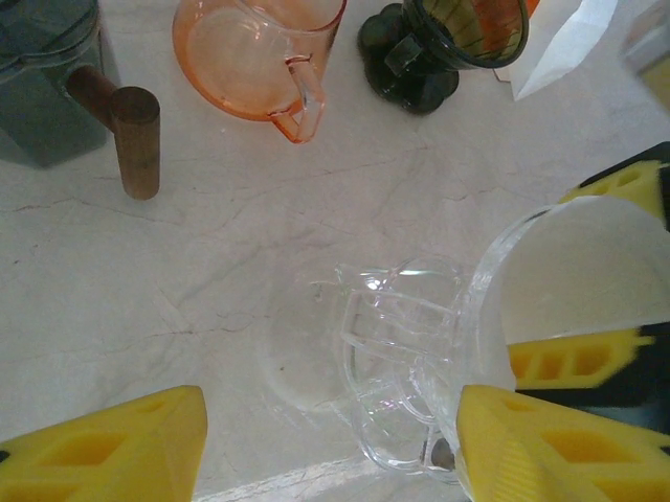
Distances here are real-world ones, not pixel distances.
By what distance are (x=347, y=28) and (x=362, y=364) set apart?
0.267 m

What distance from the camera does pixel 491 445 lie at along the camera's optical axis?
0.076 metres

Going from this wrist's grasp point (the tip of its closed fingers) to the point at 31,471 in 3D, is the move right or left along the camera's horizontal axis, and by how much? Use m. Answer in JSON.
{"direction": "left", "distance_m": 0.043}

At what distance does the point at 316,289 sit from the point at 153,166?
0.433 ft

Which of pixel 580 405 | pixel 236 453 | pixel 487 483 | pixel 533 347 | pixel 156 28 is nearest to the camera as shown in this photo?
pixel 487 483

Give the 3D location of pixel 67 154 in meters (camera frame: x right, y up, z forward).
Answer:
(-0.151, 0.057, 0.235)

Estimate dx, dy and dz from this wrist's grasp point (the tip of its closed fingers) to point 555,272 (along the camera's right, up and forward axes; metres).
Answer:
(0.078, 0.028, 0.049)

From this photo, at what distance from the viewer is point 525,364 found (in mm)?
125

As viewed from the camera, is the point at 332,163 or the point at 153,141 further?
the point at 332,163

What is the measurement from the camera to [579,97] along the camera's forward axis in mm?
449

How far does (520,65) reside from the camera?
0.385 meters

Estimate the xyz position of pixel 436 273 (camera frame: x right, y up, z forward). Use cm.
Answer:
(8.6, -1.7, 32.9)

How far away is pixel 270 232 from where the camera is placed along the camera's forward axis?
27.9 centimetres

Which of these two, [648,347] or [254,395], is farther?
[254,395]

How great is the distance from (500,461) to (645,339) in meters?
0.057

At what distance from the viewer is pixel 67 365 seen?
0.720ft

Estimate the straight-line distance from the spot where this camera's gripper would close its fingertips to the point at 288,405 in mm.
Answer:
184

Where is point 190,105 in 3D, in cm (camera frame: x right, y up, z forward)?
(-9.2, 9.8, 27.2)

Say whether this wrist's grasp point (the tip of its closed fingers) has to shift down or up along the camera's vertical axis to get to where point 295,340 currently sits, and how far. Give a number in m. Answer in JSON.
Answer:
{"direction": "down", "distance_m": 0.023}

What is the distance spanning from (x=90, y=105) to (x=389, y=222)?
0.212 meters

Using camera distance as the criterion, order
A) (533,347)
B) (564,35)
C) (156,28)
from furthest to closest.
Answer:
(564,35) → (156,28) → (533,347)

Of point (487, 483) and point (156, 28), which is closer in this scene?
point (487, 483)

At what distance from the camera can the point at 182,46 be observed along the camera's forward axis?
270 mm

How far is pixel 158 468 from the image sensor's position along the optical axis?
0.228ft

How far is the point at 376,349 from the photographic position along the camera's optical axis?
11.54 inches

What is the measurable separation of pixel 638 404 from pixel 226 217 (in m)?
0.231

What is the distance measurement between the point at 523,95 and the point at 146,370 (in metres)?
0.414
